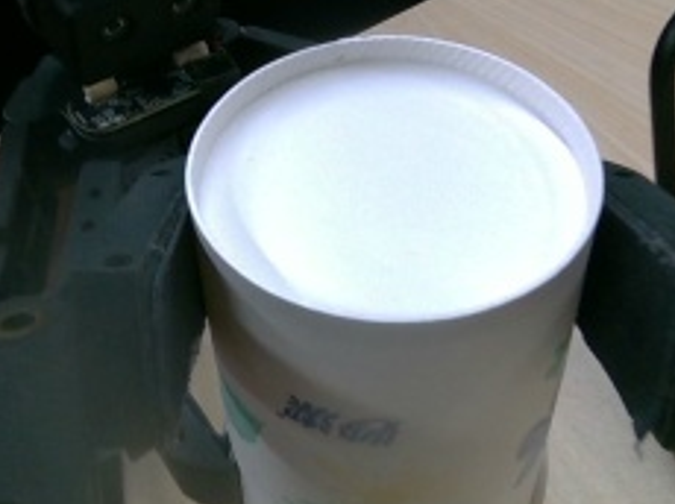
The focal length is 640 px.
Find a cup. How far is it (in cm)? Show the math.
Position in the image: (394, 183)
Endpoints: (203, 273), (582, 273)
Size in the image = 582 - 203 = 379 px
Actual size ≈ 4.5 cm
Depth = focal length · actual size / size in the image = 640 · 4.5 / 379 = 7.6 cm
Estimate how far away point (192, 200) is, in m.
0.08
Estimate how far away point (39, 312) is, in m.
0.07
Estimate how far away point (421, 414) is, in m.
0.07
